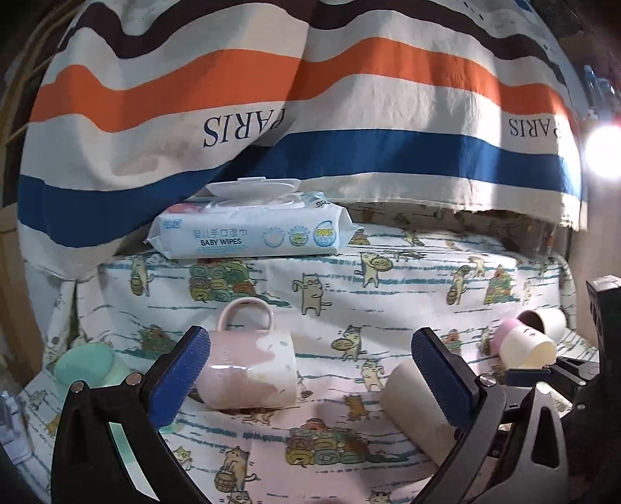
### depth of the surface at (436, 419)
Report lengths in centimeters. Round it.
14

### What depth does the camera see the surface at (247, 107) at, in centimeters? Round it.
22

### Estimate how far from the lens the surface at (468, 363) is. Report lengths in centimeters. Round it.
27

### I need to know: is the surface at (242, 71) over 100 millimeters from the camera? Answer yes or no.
Yes

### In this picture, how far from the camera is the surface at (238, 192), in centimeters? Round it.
25

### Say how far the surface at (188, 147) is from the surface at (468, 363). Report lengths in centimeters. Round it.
46

